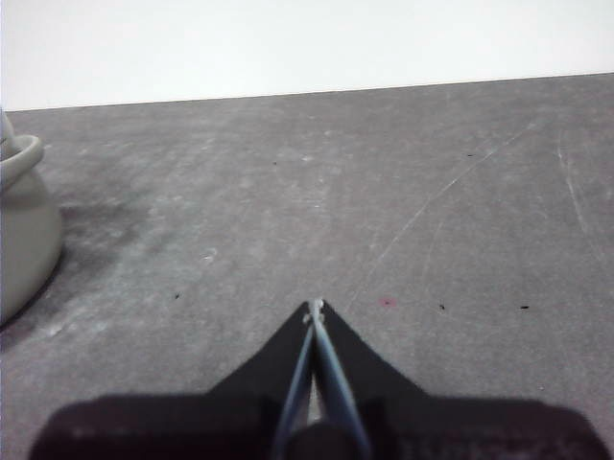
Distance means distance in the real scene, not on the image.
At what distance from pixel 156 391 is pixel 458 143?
0.420 metres

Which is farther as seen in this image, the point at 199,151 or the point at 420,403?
the point at 199,151

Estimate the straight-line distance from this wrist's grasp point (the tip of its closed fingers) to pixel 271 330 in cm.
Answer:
16.8

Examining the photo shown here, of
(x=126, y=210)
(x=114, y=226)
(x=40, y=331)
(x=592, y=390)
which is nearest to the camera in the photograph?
(x=592, y=390)

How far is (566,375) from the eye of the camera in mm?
242

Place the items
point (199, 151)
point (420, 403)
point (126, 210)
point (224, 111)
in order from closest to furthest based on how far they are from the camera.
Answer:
point (420, 403), point (126, 210), point (199, 151), point (224, 111)

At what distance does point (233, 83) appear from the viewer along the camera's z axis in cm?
76.9

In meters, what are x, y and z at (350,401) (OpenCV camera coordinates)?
(0.007, 0.031, 0.079)

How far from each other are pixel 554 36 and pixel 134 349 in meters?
0.720

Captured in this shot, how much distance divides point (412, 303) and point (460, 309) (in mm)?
31

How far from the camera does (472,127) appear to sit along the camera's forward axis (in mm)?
550

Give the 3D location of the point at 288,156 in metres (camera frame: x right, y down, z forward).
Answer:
(-0.033, -0.089, 0.534)

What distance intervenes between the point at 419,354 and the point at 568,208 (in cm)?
21.5

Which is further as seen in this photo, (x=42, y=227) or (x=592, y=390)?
(x=42, y=227)

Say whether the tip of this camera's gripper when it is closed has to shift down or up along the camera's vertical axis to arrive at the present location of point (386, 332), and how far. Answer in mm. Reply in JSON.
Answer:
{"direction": "down", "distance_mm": 41}

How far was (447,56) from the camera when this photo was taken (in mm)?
700

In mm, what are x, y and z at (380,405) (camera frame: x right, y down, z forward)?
(9, 25, 62)

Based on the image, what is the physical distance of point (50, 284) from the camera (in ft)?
1.182

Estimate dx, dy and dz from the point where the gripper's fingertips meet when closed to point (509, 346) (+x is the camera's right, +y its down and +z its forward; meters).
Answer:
(0.118, 0.045, 0.129)

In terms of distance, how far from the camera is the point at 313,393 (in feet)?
0.798

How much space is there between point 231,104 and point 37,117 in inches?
14.50

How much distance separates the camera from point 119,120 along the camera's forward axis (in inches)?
28.66

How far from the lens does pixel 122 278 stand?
35.7 cm

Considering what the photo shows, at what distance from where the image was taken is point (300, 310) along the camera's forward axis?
0.393ft

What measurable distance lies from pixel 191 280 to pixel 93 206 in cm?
19.9

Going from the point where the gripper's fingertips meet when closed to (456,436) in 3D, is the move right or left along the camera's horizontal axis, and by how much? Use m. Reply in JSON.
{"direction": "right", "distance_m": 0.017}

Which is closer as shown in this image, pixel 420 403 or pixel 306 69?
pixel 420 403
